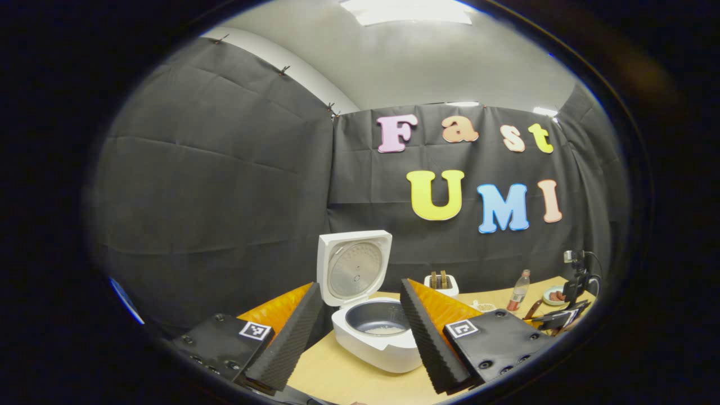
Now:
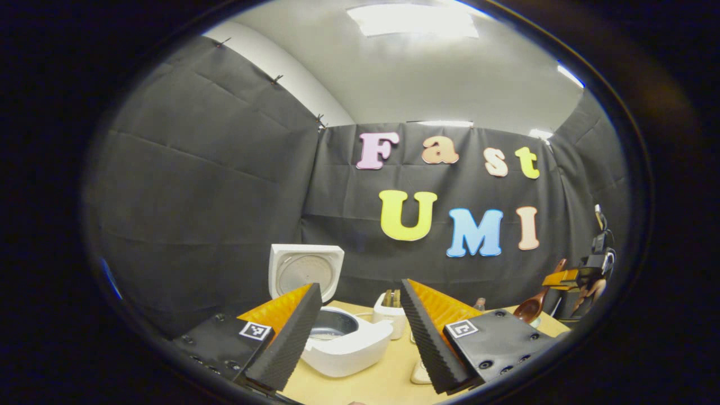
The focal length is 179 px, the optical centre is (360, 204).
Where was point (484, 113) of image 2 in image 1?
[491, 95]
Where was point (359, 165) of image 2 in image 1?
[381, 149]
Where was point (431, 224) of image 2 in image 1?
[462, 202]
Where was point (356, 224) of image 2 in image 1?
[385, 209]
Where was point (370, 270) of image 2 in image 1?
[406, 255]
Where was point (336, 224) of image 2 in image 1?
[365, 210]
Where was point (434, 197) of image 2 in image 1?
[461, 174]
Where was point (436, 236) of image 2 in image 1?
[467, 213]
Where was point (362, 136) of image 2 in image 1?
[379, 120]
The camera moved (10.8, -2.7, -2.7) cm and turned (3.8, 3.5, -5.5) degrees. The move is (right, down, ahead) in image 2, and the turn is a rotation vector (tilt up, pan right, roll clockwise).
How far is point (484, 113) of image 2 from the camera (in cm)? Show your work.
Same point in image 1: (491, 95)
Lens distortion: too large to triangulate
Depth by eye ≈ 193.0 cm
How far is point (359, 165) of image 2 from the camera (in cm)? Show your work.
Same point in image 1: (381, 149)
Lens distortion: too large to triangulate
Depth by eye ≈ 119.7 cm
